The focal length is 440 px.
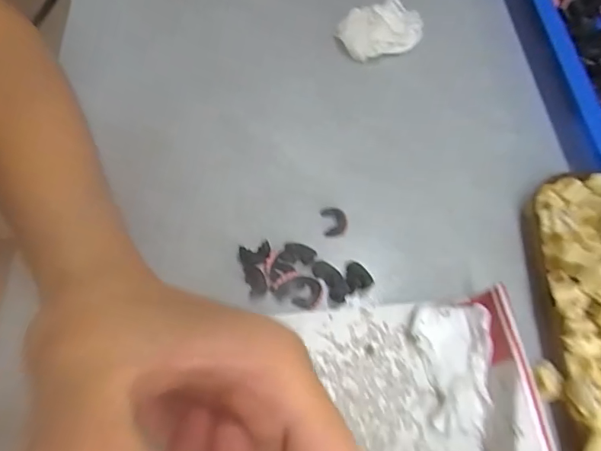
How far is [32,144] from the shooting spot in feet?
0.582

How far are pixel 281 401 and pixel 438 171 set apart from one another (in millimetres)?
177

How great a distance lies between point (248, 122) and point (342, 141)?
0.188ft

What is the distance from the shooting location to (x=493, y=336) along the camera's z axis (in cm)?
19.3

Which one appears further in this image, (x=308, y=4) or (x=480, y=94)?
(x=308, y=4)

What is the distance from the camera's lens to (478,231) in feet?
0.773

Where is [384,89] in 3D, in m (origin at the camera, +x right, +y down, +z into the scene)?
(0.051, -0.083, 0.269)

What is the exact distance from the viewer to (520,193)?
0.242 metres

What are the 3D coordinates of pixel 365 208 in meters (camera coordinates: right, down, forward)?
(0.035, -0.009, 0.238)

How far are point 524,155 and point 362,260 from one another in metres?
0.118

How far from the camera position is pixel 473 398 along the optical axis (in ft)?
0.634

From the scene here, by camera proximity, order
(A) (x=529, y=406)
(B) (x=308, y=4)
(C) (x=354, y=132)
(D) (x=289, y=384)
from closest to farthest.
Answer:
(D) (x=289, y=384) < (A) (x=529, y=406) < (C) (x=354, y=132) < (B) (x=308, y=4)

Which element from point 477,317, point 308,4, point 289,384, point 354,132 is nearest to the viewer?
point 289,384

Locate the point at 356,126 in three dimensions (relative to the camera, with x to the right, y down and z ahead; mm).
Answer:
(33, -58, 257)

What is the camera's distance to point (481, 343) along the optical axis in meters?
0.196

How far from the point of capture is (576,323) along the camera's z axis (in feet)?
0.645

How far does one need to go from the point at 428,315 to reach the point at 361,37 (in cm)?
17.4

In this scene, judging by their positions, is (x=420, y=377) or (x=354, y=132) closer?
(x=420, y=377)

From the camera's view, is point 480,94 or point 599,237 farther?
point 480,94

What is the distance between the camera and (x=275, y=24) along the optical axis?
1.024ft

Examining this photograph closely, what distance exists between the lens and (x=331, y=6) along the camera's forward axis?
312 mm

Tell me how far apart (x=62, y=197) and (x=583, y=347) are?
225 millimetres

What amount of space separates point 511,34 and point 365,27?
106mm
